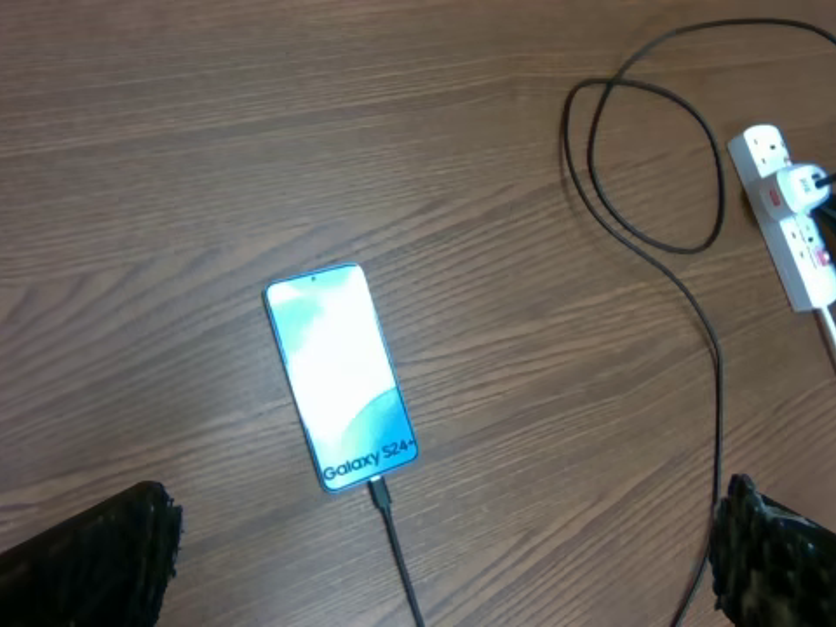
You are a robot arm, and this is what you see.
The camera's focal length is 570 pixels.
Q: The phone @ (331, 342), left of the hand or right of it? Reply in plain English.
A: To line up with the phone @ (331, 342), the gripper must shift left.
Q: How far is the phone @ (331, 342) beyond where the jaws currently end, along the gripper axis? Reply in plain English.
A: Along where the gripper points, the separation between its tips and the phone @ (331, 342) is 297 mm.
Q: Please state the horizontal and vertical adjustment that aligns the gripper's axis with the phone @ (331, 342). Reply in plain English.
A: The in-plane displacement from the gripper axis to the phone @ (331, 342) amounts to 91 mm to the left and 131 mm down.
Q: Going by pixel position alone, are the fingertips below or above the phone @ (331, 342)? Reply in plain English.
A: In the camera image, the fingertips are below the phone @ (331, 342).
